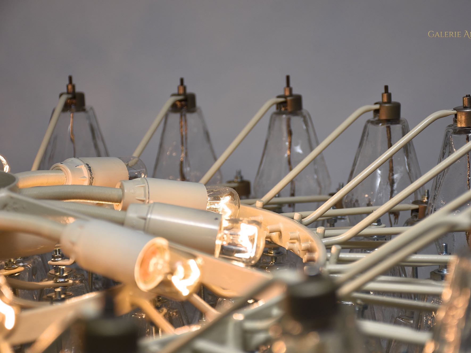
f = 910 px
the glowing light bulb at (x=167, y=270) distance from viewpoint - 611 mm
